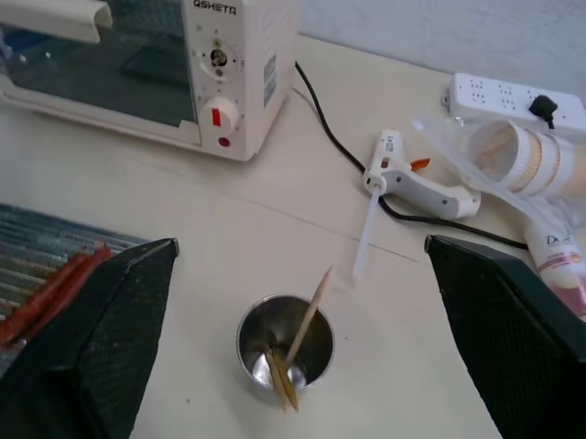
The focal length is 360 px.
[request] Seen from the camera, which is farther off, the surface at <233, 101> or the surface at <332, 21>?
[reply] The surface at <332, 21>
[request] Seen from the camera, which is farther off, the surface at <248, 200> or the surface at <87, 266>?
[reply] The surface at <248, 200>
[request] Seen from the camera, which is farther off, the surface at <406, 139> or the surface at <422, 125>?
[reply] The surface at <406, 139>
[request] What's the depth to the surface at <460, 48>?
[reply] Approximately 55.8 cm
